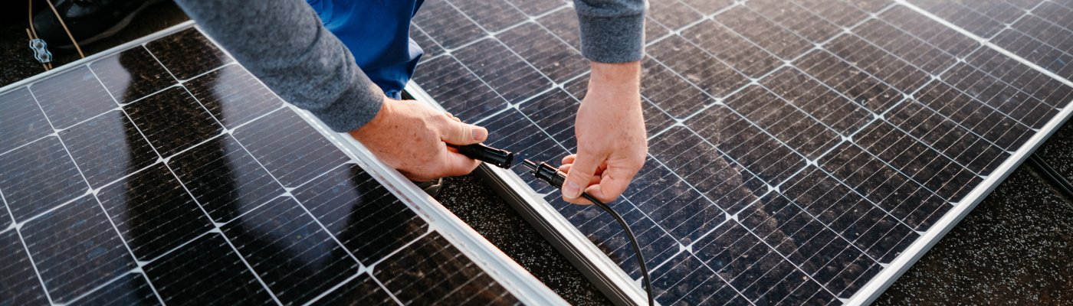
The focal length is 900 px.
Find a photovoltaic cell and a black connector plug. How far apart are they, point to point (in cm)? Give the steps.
Photovoltaic cell: at (361, 213), depth ~ 81.5 cm
Black connector plug: at (486, 154), depth ~ 87.3 cm
Gap in the image plane ~ 12.2 cm
Depth gap = 87.3 - 81.5 = 5.8 cm
Distance = sqrt(gap in the image plane**2 + depth gap**2) = sqrt(12.2**2 + 5.8**2) = 13.5 cm
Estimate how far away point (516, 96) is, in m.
1.107
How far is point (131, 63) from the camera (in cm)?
106.2
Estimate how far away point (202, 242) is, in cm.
79.0
